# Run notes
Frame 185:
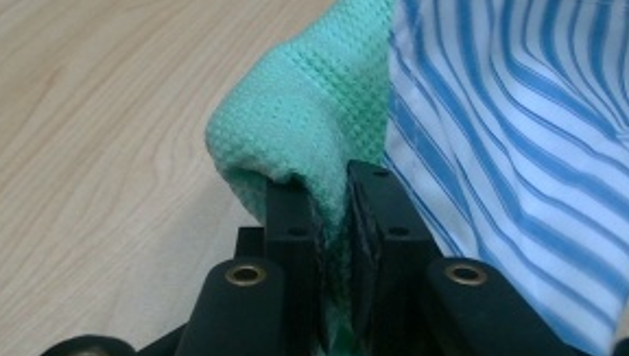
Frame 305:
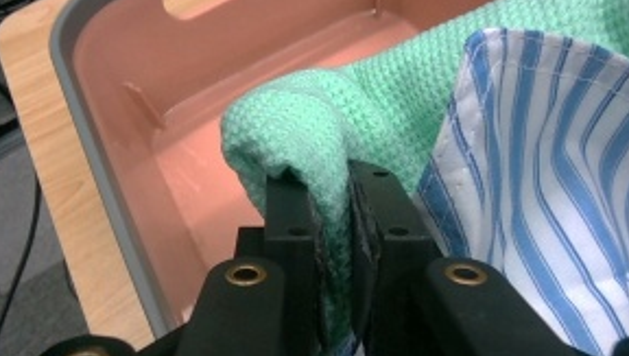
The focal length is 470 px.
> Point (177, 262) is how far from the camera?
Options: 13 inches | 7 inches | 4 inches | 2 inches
7 inches
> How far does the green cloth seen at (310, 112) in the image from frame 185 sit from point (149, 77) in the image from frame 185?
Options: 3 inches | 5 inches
5 inches
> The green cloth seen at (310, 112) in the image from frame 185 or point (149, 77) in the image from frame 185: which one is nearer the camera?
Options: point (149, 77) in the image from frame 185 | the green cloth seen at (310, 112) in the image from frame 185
the green cloth seen at (310, 112) in the image from frame 185
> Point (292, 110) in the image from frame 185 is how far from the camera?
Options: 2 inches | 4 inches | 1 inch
4 inches
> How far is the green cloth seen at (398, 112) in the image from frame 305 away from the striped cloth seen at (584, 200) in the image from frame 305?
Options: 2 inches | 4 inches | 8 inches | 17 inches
2 inches
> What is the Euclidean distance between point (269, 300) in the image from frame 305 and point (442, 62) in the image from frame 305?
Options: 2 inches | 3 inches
3 inches
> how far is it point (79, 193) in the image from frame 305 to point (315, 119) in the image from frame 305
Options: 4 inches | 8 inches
8 inches
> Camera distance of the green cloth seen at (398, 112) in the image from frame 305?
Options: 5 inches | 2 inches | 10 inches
5 inches
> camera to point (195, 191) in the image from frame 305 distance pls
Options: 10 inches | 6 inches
10 inches
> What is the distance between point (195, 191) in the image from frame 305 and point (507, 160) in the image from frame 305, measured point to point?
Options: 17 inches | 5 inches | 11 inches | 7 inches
7 inches
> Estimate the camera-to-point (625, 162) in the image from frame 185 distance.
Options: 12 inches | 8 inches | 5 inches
5 inches
